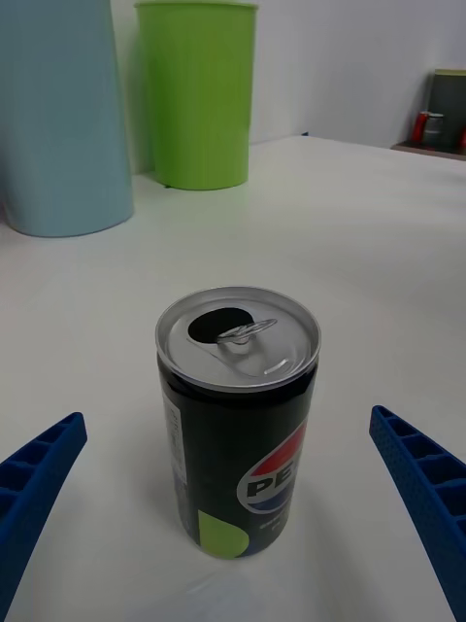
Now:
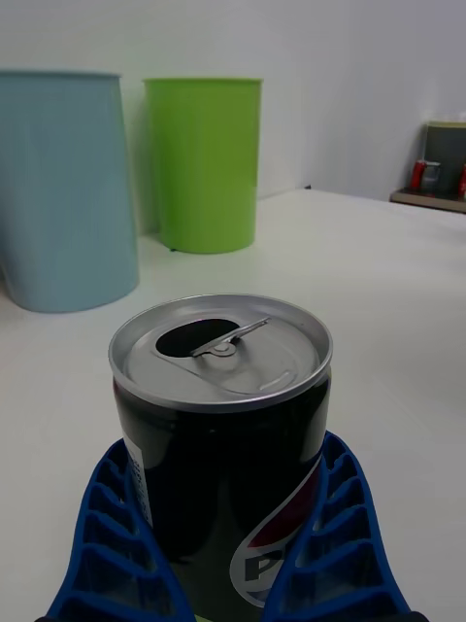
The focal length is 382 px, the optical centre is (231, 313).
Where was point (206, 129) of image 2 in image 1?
[199, 59]
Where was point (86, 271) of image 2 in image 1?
[82, 197]
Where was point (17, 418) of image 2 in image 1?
[21, 319]
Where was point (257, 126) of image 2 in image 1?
[251, 59]
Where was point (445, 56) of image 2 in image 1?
out of view
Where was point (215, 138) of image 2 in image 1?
[208, 69]
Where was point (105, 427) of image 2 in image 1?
[101, 326]
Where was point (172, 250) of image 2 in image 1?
[166, 187]
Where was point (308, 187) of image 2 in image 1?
[305, 133]
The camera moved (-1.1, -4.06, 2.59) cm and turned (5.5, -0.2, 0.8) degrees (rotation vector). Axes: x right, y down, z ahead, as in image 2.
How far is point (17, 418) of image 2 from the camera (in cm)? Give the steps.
Same point in image 1: (21, 319)
Lens distortion: small
Without the rotation = (21, 319) rotated by (-5.5, 0.2, -0.8) degrees = (22, 359)
Disparity in y = 359 - 418 = -59 px
Pixels from centre = 359 - 313 = 46 px
Depth = (focal length * move down - pixels from centre * move ahead) / disparity = (382 * (-4.06) - 46 * 2.59) / (-59) = (-1550.92 - 119.14) / (-59) = -1670.06 / (-59) = 28.3 cm
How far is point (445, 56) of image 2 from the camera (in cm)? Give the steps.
Same point in image 1: out of view, so can't triangulate
Depth ≈ 134.6 cm
